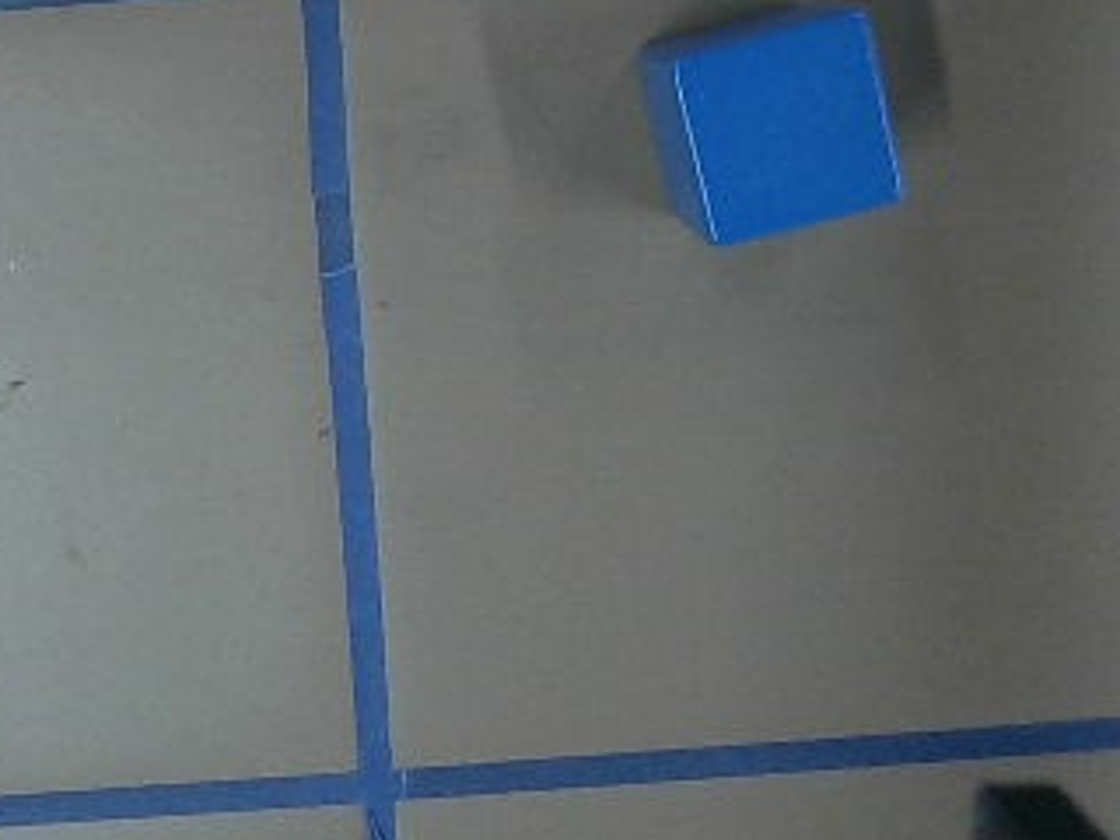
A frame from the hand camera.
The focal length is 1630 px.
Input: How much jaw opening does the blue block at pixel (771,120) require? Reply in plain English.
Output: I'd put it at 5.5 cm.
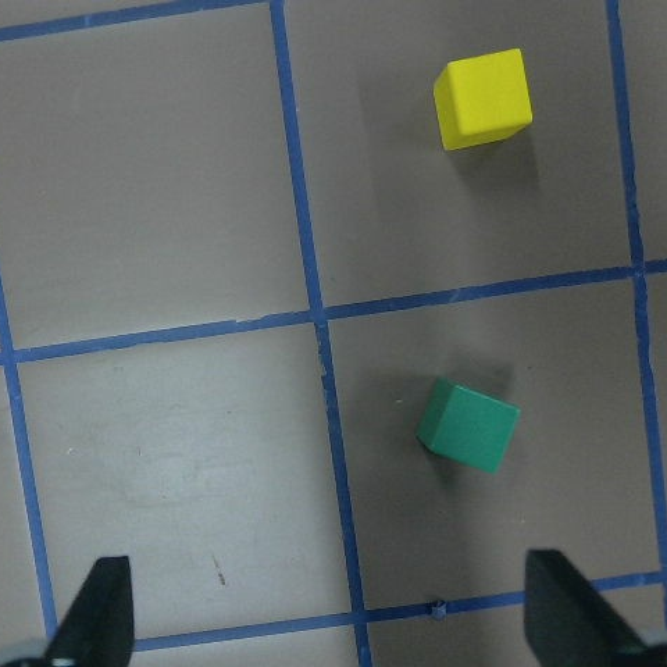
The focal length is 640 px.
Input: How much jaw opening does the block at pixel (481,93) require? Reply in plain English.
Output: I'd put it at 6.0 cm.
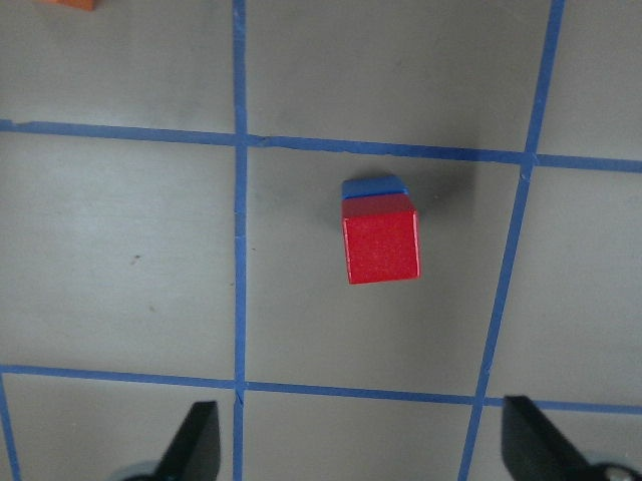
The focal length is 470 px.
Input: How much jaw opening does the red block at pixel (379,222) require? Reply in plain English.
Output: I'd put it at 4.8 cm.
